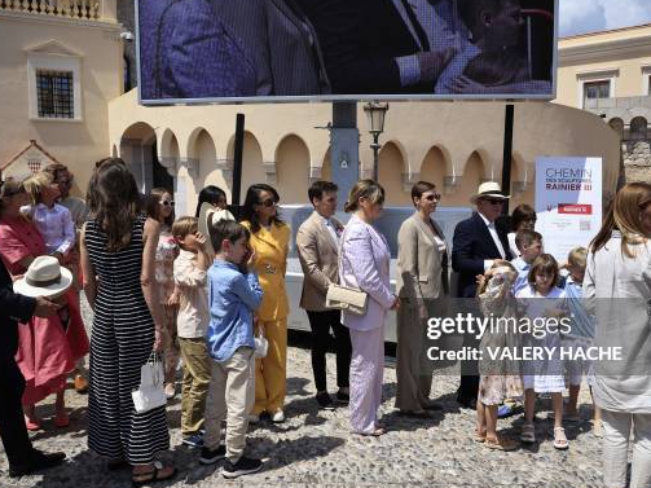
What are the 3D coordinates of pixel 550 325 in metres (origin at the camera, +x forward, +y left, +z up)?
(4.23, -1.56, -0.57)

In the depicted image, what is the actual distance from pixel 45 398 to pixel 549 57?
21.3ft

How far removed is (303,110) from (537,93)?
7.73 meters

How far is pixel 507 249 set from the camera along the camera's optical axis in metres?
4.63

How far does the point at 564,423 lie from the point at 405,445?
1.30 metres

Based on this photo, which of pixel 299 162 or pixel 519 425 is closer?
pixel 519 425

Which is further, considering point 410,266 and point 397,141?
point 397,141

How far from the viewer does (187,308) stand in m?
4.05

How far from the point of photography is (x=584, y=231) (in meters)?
5.92

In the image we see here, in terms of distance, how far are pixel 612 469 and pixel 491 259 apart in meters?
1.74

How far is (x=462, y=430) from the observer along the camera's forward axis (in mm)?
4308

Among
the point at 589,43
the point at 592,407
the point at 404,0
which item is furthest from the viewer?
the point at 589,43

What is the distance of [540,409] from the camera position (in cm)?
478

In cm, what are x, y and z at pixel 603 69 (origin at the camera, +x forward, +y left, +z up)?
(2705, -1231, 773)

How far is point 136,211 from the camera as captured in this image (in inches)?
132

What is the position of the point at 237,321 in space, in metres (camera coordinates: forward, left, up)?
(3.62, 0.52, -0.46)

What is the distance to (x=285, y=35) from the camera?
7851 millimetres

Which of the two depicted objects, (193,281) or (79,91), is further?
(79,91)

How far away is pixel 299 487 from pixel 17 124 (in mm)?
18214

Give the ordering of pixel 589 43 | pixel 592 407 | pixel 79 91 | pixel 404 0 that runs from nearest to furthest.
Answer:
1. pixel 592 407
2. pixel 404 0
3. pixel 79 91
4. pixel 589 43

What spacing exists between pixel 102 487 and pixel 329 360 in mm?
3092

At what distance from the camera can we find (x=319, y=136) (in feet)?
46.7

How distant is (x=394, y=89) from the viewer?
7640 millimetres
